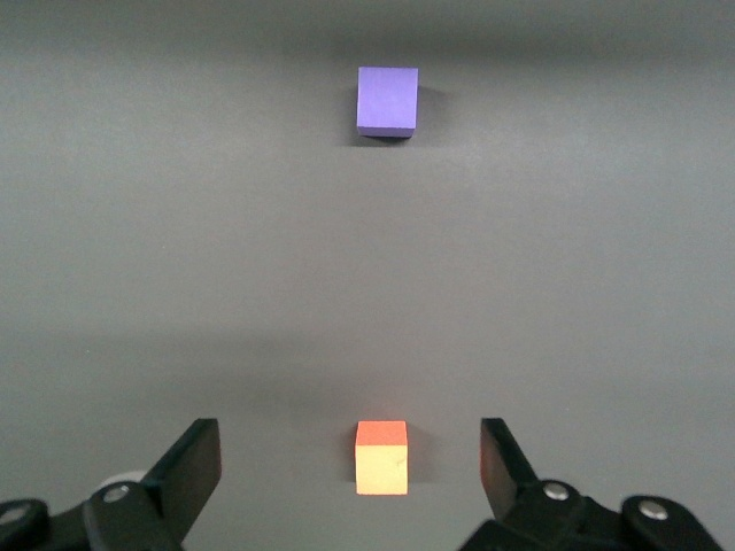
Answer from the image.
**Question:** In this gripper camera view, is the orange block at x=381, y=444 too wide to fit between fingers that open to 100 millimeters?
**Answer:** no

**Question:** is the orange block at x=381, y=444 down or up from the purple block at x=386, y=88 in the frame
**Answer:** down

